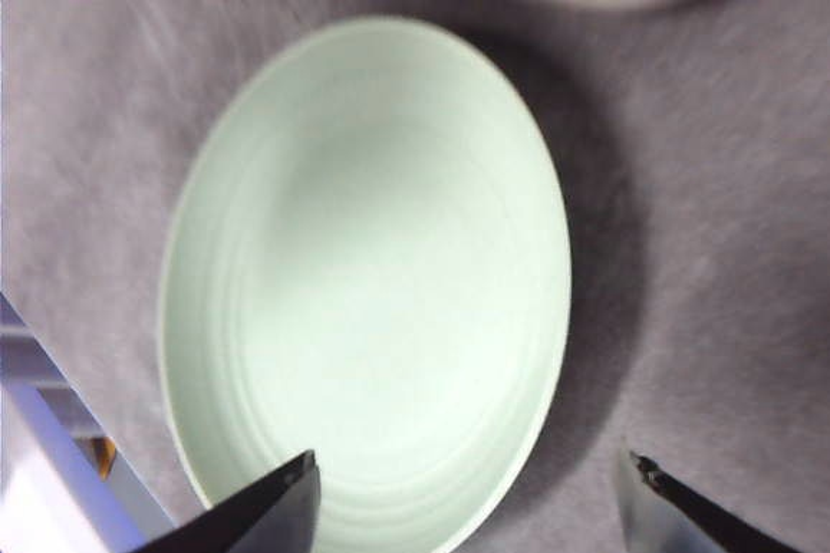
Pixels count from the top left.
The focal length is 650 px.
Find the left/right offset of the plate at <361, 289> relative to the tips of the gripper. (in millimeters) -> 44 millimeters left
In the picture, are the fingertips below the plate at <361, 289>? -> yes
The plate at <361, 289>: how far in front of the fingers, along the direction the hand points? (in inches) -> 5.6 inches
